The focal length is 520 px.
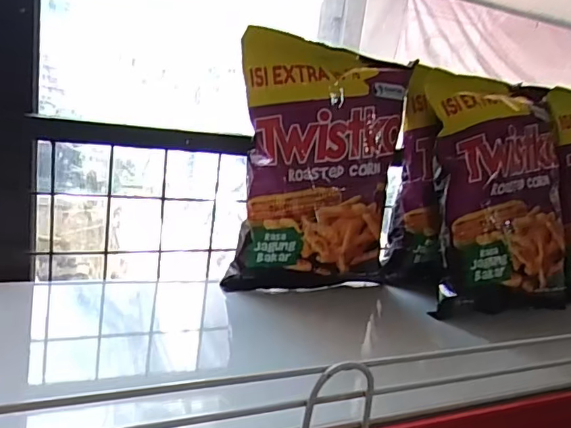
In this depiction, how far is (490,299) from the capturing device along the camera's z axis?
0.480 m

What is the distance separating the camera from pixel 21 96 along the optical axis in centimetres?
42.6

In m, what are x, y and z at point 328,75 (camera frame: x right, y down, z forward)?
(0.038, -0.122, 0.462)

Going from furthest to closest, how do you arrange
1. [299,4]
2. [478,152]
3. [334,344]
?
1. [299,4]
2. [334,344]
3. [478,152]

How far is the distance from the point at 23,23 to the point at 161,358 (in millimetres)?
332

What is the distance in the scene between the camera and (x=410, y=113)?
1.717ft

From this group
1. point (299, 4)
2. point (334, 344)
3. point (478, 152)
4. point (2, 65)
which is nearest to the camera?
point (2, 65)

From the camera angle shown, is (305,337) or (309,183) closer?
(309,183)

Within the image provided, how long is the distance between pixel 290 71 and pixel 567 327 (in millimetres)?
393

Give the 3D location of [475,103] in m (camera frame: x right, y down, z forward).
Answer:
(0.176, -0.102, 0.486)

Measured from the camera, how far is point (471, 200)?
47.4 centimetres

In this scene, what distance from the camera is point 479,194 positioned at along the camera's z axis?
47.4cm

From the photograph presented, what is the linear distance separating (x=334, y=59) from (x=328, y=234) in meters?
0.160

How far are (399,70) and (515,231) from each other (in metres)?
0.186

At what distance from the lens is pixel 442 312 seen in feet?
1.566

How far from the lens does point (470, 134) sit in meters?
0.481

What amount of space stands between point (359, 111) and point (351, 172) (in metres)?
0.056

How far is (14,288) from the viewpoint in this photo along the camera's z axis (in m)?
0.462

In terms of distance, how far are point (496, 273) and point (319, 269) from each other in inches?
6.27

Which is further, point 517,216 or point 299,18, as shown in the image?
point 299,18

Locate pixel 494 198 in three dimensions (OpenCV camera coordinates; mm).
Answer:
(192, -14, 483)

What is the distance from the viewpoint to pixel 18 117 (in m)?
0.427
